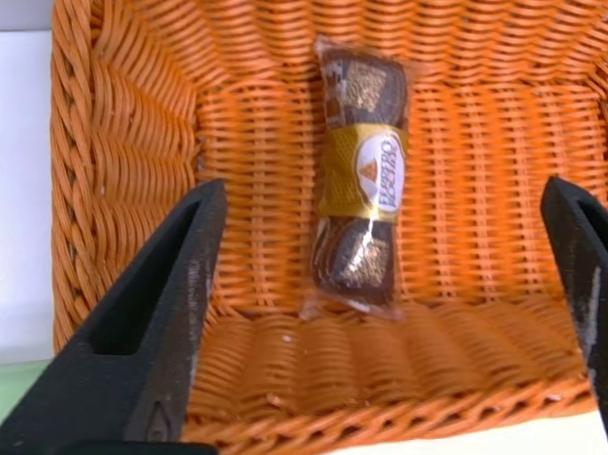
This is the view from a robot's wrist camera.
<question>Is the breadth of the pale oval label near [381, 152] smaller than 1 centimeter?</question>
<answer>no</answer>
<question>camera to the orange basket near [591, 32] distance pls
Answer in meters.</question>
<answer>0.264</answer>
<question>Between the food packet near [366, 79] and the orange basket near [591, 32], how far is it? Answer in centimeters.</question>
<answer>12.2</answer>
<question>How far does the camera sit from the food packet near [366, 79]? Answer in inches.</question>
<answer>9.5</answer>
